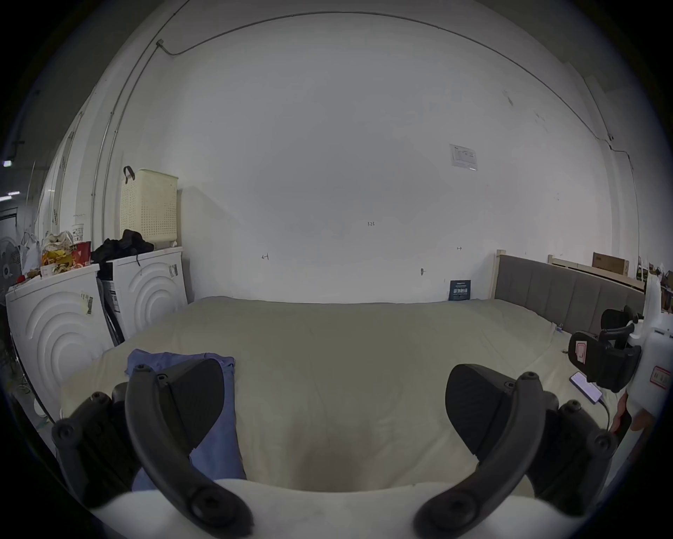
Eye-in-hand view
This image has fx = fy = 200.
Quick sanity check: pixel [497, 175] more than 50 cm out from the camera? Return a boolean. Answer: true
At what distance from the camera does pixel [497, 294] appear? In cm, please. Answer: 108 cm
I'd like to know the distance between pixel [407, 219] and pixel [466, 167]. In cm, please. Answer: 62 cm
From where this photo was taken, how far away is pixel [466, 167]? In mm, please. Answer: 1060 mm
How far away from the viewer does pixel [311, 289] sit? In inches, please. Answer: 48 in
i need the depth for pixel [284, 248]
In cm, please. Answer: 118 cm
